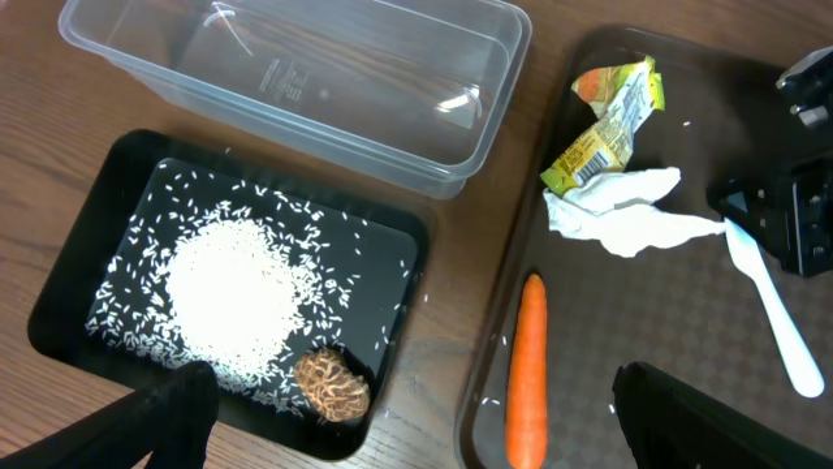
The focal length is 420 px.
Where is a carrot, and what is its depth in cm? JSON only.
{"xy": [527, 371], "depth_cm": 31.4}
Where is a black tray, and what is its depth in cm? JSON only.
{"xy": [78, 279], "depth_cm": 34.0}
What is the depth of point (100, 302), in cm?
35.2
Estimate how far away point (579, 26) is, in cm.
39.2
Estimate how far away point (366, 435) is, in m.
0.317
